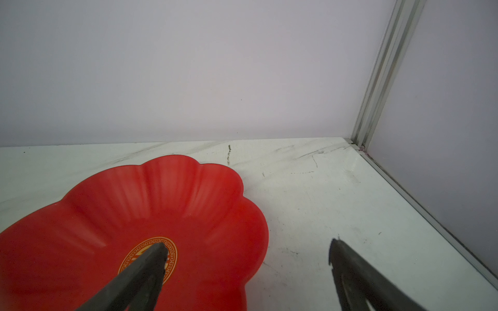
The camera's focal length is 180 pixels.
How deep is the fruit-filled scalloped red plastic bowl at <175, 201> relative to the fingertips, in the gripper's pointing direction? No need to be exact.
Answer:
The fruit-filled scalloped red plastic bowl at <175, 201>: 13 cm.
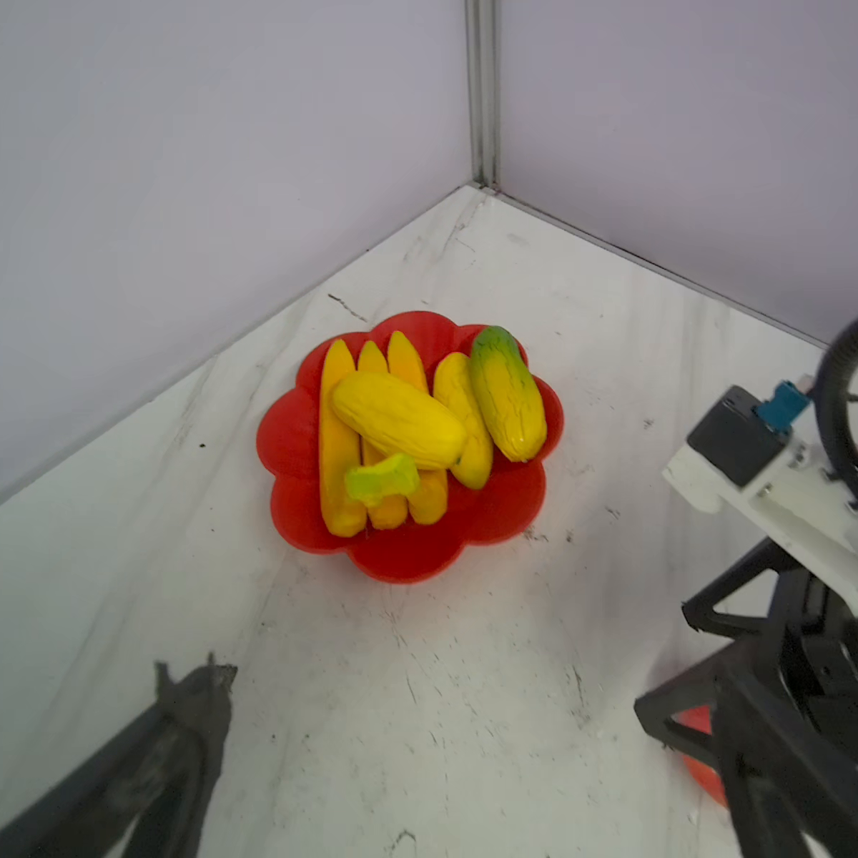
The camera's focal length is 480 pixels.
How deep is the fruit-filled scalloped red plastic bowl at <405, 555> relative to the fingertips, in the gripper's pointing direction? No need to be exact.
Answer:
The fruit-filled scalloped red plastic bowl at <405, 555>: 21 cm.
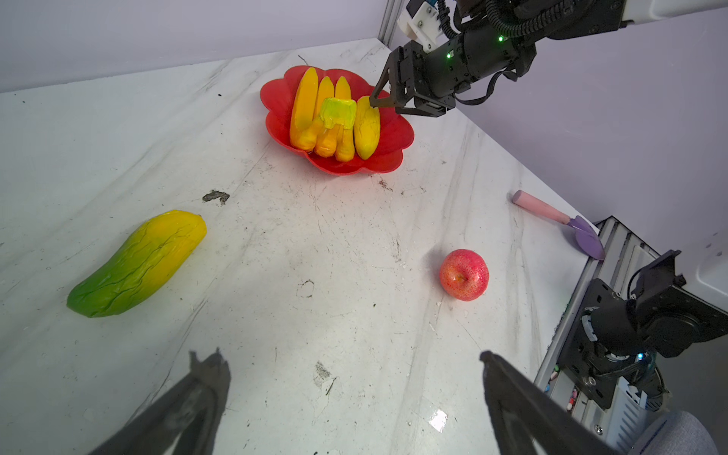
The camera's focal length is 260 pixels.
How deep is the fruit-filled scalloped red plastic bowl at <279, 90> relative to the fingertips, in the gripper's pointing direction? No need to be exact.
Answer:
The fruit-filled scalloped red plastic bowl at <279, 90>: 41 cm.
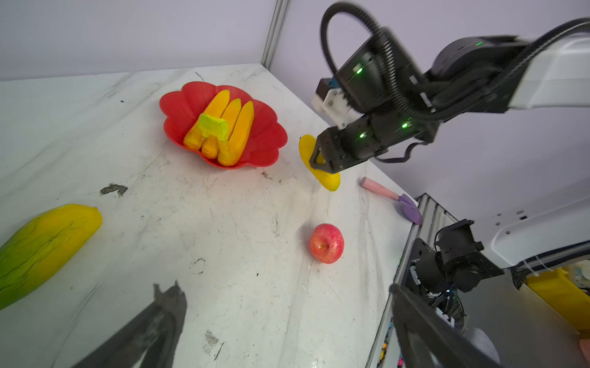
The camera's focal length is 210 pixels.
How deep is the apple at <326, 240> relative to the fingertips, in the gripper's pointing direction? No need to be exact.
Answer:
The apple at <326, 240>: 20 cm.
